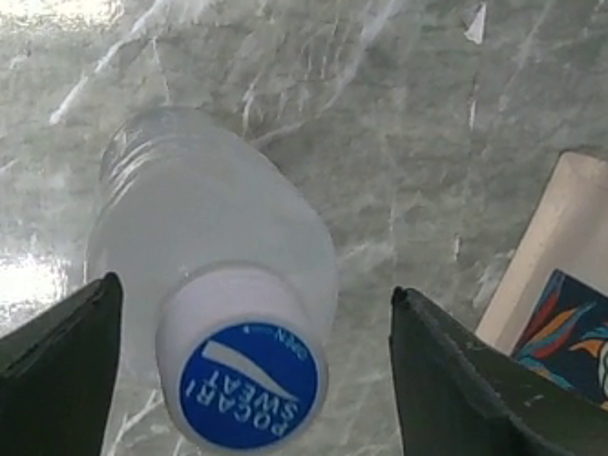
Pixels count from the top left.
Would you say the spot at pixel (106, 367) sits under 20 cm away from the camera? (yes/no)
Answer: yes
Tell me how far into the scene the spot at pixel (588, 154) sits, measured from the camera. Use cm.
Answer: I'd estimate 36.5 cm.
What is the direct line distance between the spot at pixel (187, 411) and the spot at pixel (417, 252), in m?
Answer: Looks like 0.247 m.
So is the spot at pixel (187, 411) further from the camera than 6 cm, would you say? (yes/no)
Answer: yes
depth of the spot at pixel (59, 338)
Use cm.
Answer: The spot at pixel (59, 338) sits about 10.8 cm away.
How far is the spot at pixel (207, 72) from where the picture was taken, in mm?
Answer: The depth is 312 mm.
